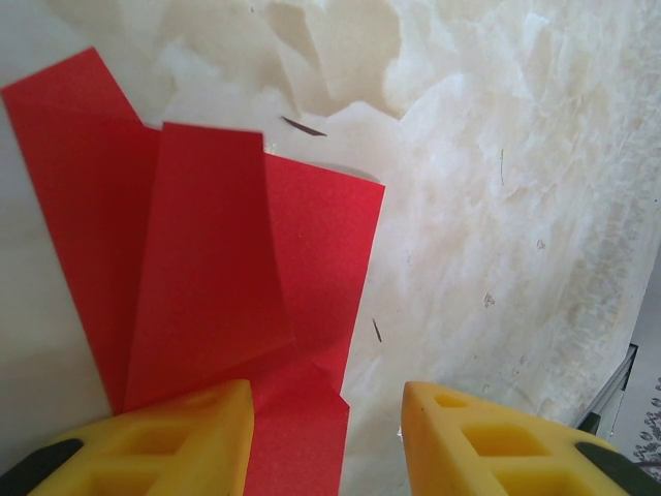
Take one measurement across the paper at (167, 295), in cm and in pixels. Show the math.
True span ≈ 5.6 cm
Edges: (113, 410), (245, 132)
Span in pixels = √((245 - 113)² + (410 - 132)²) = 308 px
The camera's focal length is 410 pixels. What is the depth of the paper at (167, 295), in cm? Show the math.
Distance = focal length × true span / span in pixels = 410 × 5.6 / 308 = 7.5 cm
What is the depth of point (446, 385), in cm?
16.9
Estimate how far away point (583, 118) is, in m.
0.203
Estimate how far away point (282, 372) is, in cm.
9.7
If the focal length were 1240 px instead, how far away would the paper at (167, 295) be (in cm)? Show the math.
Distance = focal length × true span / span in pixels = 1240 × 5.6 / 308 = 22.5 cm
